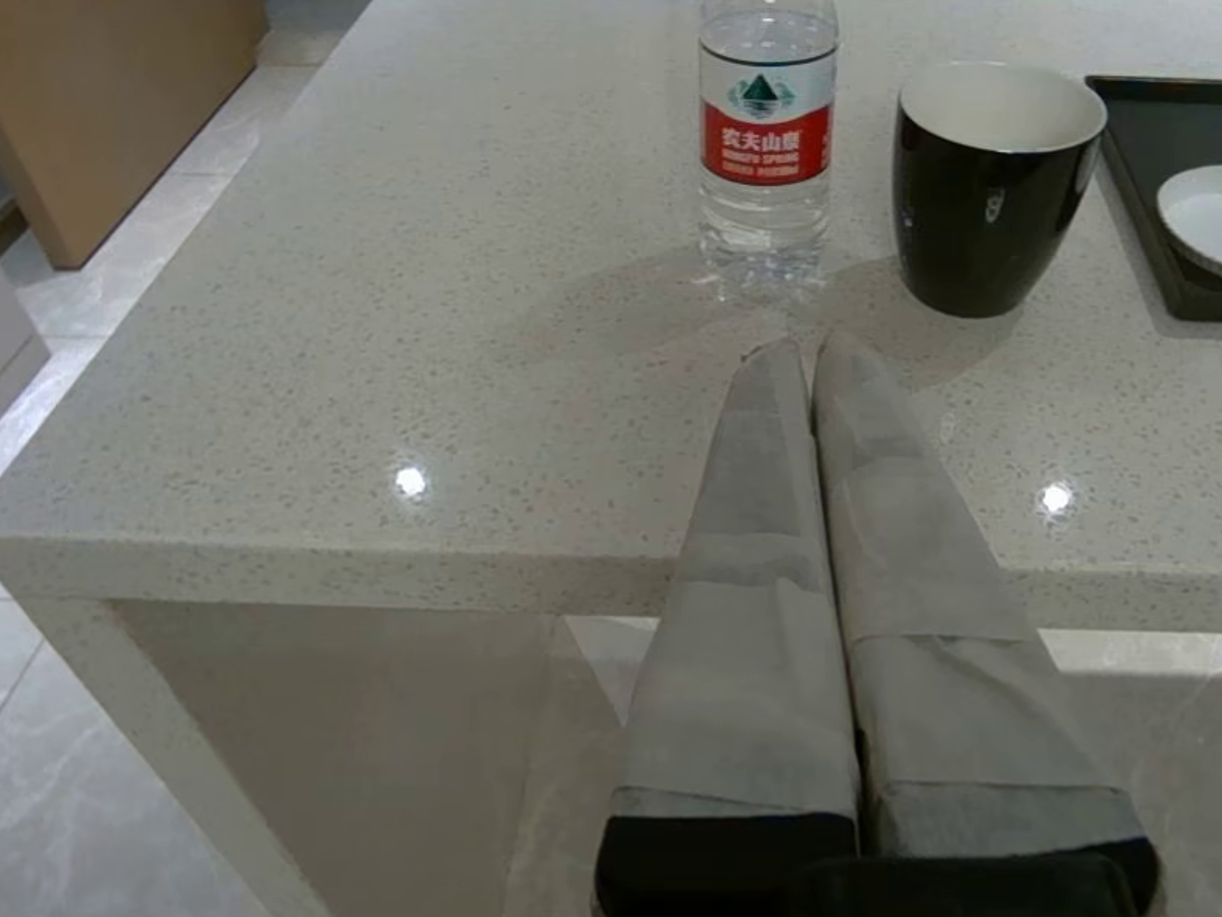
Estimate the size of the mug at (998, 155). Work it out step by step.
Real span ≈ 11.9 cm
Edge pixels: (989, 315), (1004, 64)
Span in pixels = √((1004 − 989)² + (315 − 64)²) = 251 px
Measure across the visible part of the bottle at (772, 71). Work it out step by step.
Real span ≈ 5.8 cm
Edge pixels: (701, 68), (834, 75)
Span in pixels = √((834 − 701)² + (75 − 68)²) = 133 px
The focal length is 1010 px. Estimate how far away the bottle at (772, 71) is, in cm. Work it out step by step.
Distance = focal length × real span ÷ span in pixels = 1010 × 5.8 ÷ 133 = 44.0 cm
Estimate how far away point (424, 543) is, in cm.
37.3
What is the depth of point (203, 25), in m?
2.345
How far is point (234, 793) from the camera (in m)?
0.513
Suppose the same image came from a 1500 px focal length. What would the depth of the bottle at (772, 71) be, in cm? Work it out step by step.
Distance = focal length × real span ÷ span in pixels = 1500 × 5.8 ÷ 133 = 65.4 cm
